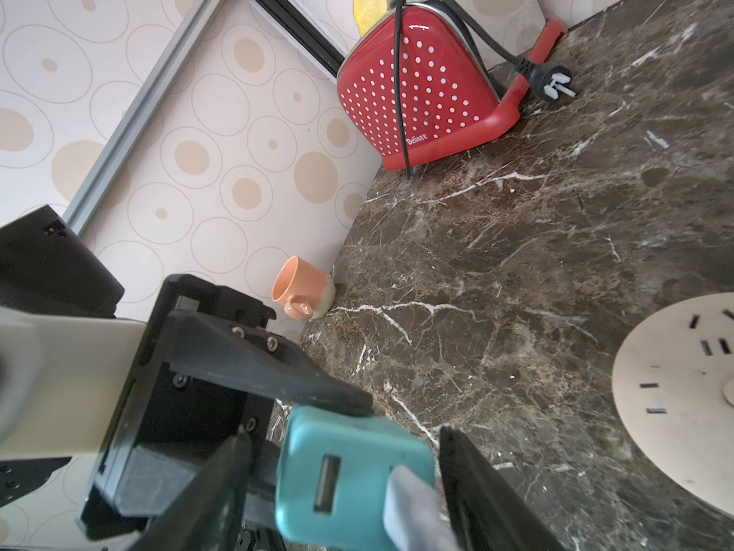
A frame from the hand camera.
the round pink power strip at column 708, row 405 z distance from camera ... 6.5 inches
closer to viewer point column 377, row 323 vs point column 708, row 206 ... point column 708, row 206
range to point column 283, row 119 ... 25.4 inches
